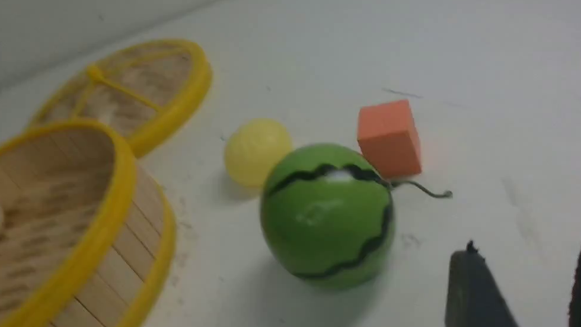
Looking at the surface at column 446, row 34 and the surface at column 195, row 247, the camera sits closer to the surface at column 195, row 247.
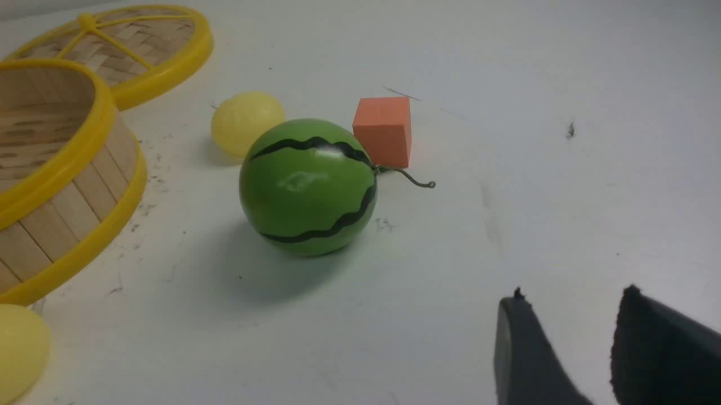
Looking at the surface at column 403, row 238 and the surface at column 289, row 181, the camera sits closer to the surface at column 289, row 181.
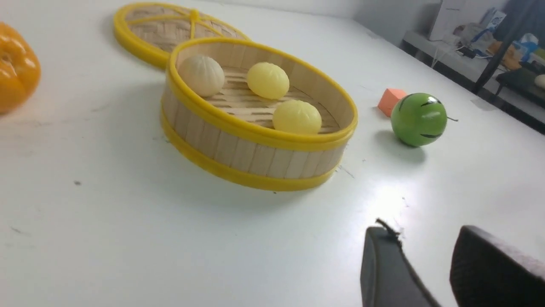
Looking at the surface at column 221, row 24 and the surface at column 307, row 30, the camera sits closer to the surface at column 221, row 24.
